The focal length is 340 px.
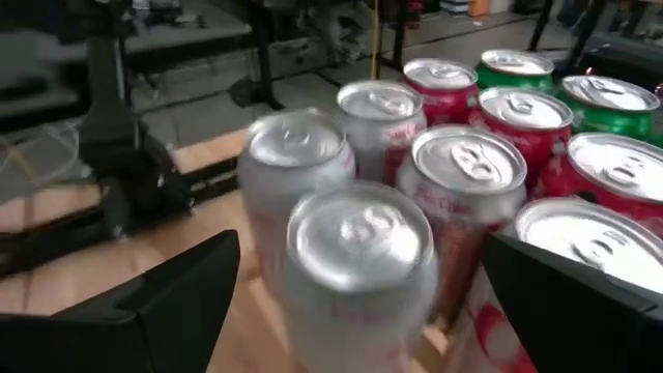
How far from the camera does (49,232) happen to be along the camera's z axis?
481 mm

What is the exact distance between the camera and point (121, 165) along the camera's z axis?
0.450 m

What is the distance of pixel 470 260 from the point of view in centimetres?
16.2

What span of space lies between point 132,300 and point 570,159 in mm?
186

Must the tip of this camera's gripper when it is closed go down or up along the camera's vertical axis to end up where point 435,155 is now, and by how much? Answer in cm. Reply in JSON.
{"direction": "up", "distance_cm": 3.4}

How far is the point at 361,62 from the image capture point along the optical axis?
3312 mm

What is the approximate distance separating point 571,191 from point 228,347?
1.215ft

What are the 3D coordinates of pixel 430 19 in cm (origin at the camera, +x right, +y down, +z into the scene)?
(120.1, -221.0, 438.8)

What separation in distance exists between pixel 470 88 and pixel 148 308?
0.232 meters

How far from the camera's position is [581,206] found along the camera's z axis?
13.6 cm

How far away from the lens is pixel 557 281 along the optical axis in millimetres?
76

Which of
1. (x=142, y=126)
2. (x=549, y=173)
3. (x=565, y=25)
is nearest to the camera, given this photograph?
(x=549, y=173)

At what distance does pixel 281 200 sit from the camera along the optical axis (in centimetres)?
16.2

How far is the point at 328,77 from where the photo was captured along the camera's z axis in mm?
3075

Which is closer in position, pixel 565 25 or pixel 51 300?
pixel 51 300

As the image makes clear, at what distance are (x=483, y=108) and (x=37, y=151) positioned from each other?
8.885 ft

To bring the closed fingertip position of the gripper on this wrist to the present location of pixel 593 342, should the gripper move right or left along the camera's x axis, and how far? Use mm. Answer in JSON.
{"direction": "right", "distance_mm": 41}

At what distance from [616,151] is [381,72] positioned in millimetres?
3218

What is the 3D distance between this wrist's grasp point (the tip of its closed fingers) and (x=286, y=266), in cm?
3.4

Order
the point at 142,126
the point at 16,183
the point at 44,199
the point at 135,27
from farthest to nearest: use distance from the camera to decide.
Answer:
the point at 16,183, the point at 135,27, the point at 44,199, the point at 142,126

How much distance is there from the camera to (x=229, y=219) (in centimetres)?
53.6

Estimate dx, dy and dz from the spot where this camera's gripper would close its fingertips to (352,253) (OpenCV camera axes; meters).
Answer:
(-0.006, 0.005, 0.008)

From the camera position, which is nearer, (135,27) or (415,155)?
(415,155)

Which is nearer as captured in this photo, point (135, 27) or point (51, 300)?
point (51, 300)

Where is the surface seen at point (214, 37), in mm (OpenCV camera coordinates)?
(-307, -370, 825)

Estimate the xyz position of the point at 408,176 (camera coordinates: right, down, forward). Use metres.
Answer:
(0.034, -0.005, 0.166)
